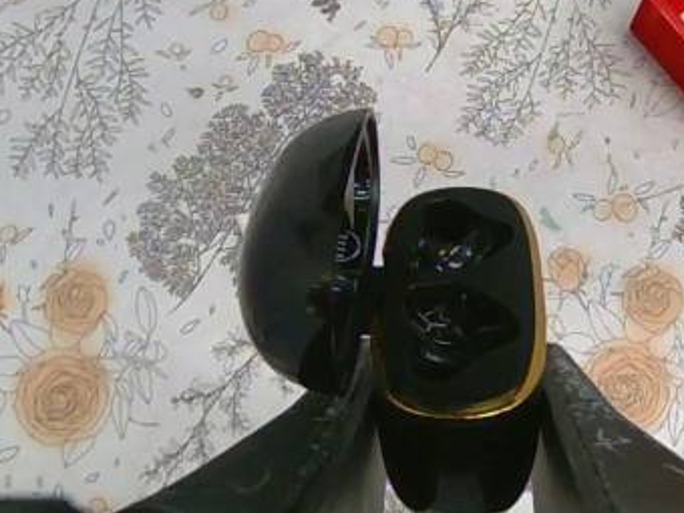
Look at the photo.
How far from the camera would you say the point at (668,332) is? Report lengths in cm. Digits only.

36.0

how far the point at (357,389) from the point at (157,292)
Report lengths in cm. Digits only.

28.3

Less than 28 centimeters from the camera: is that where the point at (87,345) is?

No.

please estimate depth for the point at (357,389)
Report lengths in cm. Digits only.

11.7

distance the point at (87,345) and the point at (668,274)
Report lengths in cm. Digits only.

25.3

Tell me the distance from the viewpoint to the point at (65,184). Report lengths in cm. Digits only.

40.5

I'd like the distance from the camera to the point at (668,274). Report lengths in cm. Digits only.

36.6

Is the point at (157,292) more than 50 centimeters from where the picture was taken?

No.

